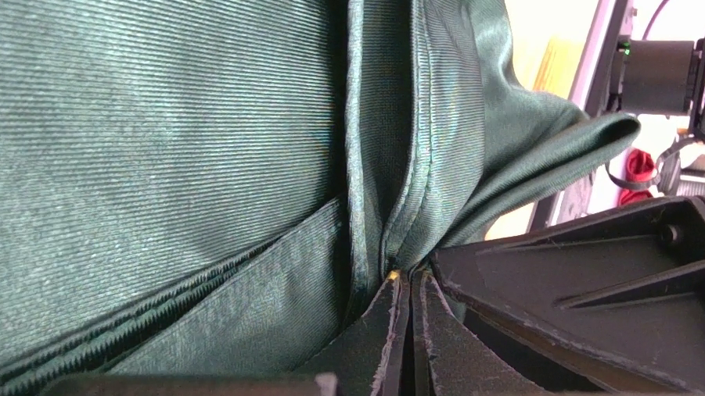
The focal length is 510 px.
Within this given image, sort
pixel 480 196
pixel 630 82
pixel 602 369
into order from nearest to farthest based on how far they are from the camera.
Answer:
pixel 602 369 < pixel 480 196 < pixel 630 82

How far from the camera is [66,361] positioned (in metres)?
0.09

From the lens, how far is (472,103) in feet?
0.52

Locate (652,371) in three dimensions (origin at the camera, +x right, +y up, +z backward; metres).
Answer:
(0.075, -0.043, -0.117)

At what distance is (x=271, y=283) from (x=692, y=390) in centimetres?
10.6

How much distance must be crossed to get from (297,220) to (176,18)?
2.08 inches

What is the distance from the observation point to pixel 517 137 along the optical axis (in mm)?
174

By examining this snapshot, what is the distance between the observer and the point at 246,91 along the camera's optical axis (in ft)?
0.36

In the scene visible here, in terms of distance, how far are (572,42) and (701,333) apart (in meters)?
0.24

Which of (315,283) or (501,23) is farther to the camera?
(501,23)

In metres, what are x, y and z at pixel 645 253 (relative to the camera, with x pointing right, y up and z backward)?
(0.090, -0.017, -0.145)

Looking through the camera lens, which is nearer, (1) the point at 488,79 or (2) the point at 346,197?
(2) the point at 346,197

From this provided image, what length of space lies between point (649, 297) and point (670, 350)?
16 millimetres

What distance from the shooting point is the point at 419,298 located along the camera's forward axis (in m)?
0.12

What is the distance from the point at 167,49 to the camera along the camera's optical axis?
3.67 inches

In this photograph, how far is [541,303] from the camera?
0.439ft

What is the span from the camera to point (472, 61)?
160mm

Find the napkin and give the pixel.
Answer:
(138, 112)
